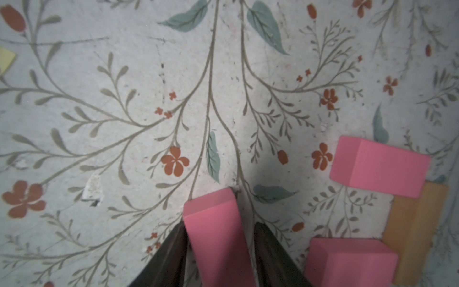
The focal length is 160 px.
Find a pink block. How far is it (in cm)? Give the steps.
Position in the image: (210, 211)
Opposite edges: (192, 250), (244, 236)
Apparent size = sqrt((244 - 192)**2 + (250 - 236)**2) = 54 px
Real size ~ 2.8 cm
Distance from the camera = focal length * real size / apparent size = 160 * 2.8 / 54 = 8.3 cm
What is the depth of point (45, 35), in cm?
7.4
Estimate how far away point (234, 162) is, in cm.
9.8
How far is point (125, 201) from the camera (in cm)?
8.9
